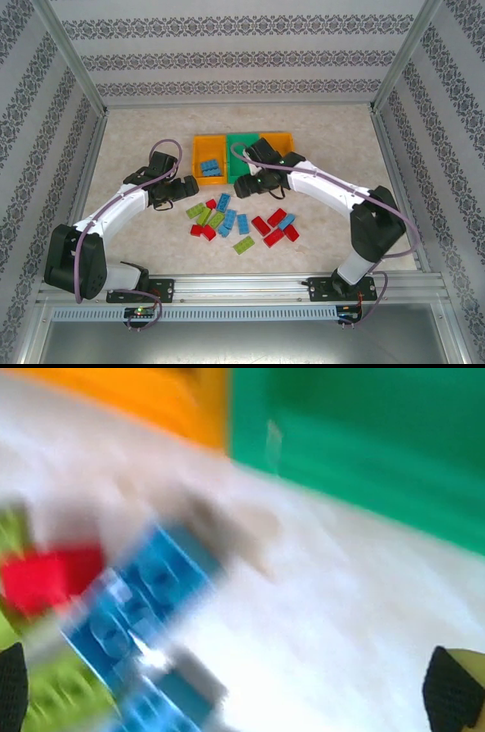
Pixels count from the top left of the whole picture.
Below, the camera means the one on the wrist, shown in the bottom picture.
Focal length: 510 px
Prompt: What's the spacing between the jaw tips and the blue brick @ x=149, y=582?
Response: My estimate: 4.3 inches.

